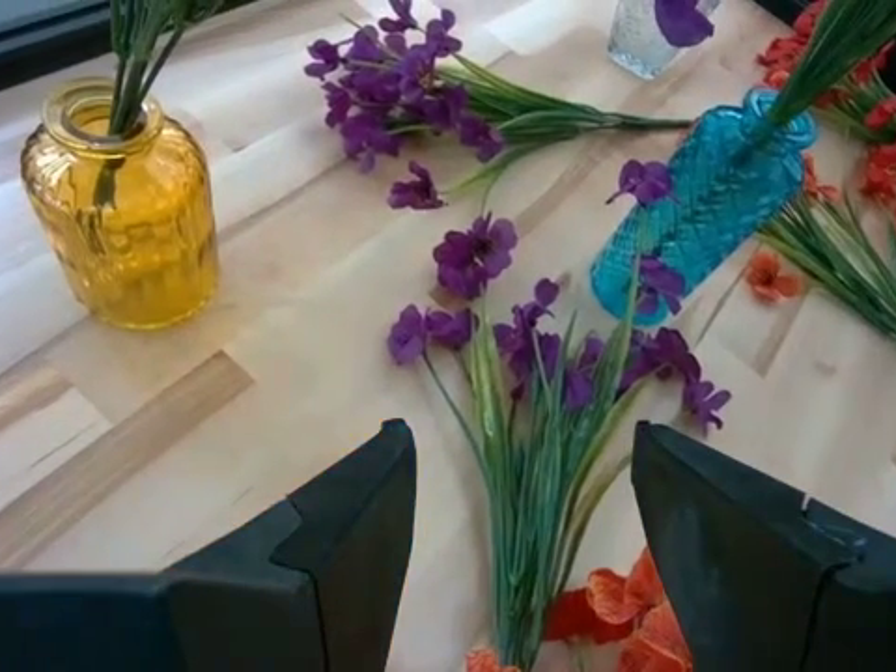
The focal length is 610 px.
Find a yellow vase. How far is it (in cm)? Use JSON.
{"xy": [122, 206], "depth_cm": 21.1}
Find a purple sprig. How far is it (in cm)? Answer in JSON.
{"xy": [529, 381], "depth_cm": 30.2}
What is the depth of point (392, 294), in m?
0.315
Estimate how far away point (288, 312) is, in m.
0.293
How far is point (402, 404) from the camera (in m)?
0.286
